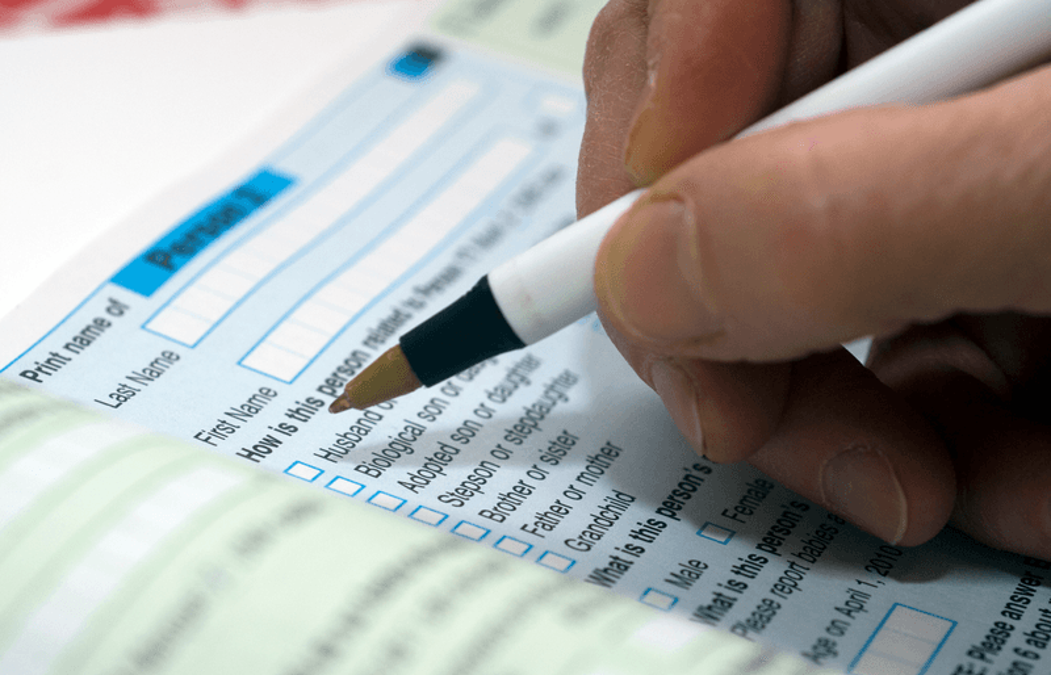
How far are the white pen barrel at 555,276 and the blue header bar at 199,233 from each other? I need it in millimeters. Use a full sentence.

As the crow flies, the white pen barrel at 555,276 to the blue header bar at 199,233 is 50 mm.

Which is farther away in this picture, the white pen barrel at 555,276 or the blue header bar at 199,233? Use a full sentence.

Given the white pen barrel at 555,276 and the blue header bar at 199,233, the farther one from the lens is the blue header bar.

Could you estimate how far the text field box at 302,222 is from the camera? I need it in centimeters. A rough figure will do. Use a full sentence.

The depth of the text field box at 302,222 is 16 cm.

